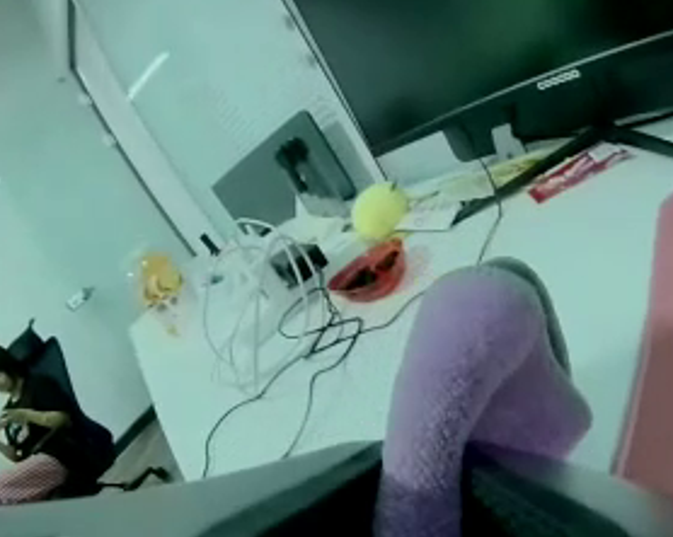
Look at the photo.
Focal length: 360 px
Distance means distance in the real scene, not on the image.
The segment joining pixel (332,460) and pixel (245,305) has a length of 1.6 feet.
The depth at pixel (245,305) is 1.8 feet.
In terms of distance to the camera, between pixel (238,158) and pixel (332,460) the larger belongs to pixel (238,158).
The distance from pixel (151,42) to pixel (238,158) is 1.9 feet.
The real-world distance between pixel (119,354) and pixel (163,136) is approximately 5.8 feet.
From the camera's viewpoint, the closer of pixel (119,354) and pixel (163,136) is pixel (163,136).
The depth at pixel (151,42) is 4.1 feet.
